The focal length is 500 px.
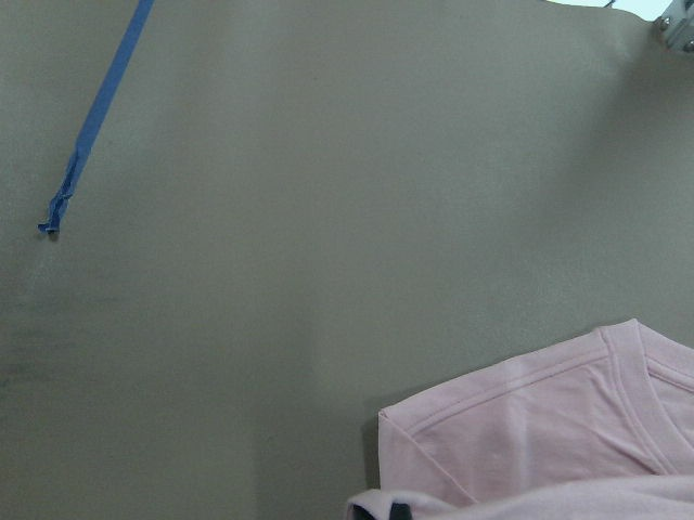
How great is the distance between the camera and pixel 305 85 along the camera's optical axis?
32.3cm

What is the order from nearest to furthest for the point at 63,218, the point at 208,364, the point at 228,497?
1. the point at 228,497
2. the point at 208,364
3. the point at 63,218

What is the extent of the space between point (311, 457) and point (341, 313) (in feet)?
0.235

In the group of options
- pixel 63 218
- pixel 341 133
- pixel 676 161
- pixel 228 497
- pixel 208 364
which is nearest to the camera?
pixel 228 497

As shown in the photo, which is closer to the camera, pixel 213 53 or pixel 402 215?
pixel 402 215

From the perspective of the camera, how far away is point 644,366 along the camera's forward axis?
0.269 metres

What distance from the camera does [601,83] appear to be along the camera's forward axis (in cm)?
35.1

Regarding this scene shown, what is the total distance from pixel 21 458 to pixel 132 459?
0.157ft

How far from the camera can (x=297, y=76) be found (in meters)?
0.325

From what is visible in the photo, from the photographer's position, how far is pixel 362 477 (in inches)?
9.14

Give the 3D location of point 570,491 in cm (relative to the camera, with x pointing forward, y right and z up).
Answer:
(22.6, 10.0, -10.3)

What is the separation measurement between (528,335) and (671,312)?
0.291 ft

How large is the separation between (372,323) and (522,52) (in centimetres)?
23.1

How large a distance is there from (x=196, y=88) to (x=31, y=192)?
112 millimetres

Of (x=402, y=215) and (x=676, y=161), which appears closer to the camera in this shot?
(x=402, y=215)

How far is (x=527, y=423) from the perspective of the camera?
0.250m

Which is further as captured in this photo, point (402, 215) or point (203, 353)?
point (402, 215)

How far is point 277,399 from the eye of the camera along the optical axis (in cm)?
24.2

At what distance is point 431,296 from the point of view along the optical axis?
0.273 m

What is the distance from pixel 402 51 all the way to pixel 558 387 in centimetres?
23.6

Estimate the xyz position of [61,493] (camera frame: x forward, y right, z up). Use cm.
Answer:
(21.7, -12.4, -10.0)

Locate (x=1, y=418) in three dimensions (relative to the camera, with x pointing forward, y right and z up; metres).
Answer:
(0.226, -0.156, -0.070)

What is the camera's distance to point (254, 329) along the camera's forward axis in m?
0.255
